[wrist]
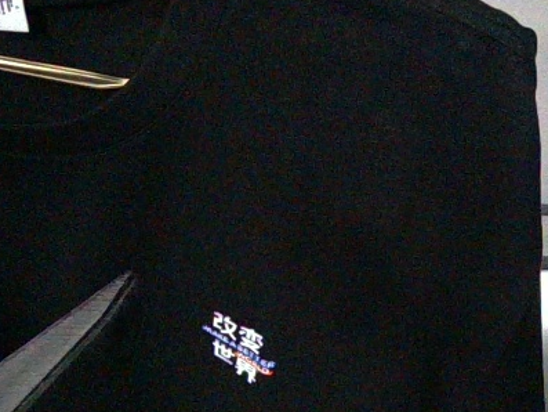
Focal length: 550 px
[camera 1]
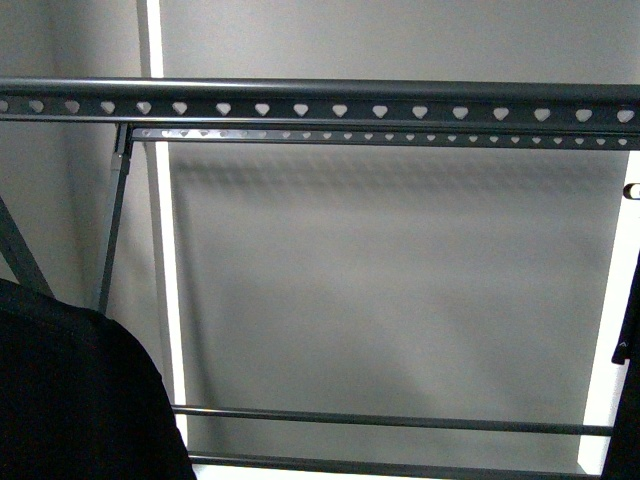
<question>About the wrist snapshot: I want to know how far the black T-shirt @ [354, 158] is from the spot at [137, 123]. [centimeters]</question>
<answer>9.0 cm.</answer>
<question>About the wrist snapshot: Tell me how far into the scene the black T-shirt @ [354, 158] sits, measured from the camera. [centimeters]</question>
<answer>22.5 cm.</answer>
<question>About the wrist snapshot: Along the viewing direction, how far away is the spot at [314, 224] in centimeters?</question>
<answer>23.7 cm.</answer>
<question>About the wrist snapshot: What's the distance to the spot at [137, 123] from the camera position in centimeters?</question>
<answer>22.8 cm.</answer>
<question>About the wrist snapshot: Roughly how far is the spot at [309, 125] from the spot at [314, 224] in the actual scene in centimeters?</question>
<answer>4.3 cm.</answer>
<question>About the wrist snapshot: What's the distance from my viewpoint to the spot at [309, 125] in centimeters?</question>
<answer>22.4 cm.</answer>
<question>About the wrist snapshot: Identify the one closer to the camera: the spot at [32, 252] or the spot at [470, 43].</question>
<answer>The spot at [470, 43].</answer>
